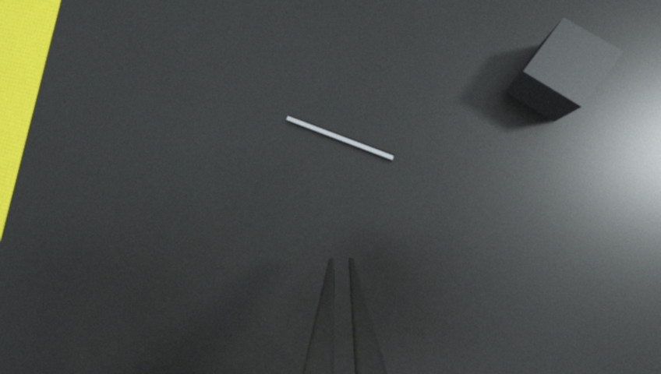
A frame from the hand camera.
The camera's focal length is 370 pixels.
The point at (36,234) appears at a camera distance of 246 millimeters.
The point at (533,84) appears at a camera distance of 174 millimeters.
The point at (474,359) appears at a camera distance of 194 millimeters.
